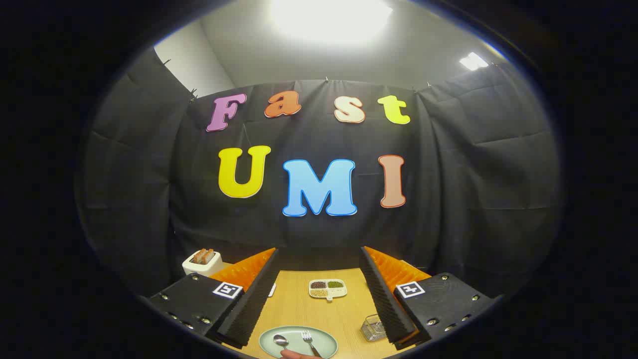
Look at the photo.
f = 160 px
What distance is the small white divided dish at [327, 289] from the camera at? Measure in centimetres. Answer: 52.6 cm.
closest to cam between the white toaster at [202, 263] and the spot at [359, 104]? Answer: The white toaster at [202, 263].
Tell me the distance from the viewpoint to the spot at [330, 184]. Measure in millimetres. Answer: 685 mm.
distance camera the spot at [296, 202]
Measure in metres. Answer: 0.671 m.
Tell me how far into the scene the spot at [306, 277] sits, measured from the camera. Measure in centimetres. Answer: 63.1 cm.
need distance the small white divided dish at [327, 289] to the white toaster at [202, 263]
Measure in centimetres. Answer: 48.0 cm.
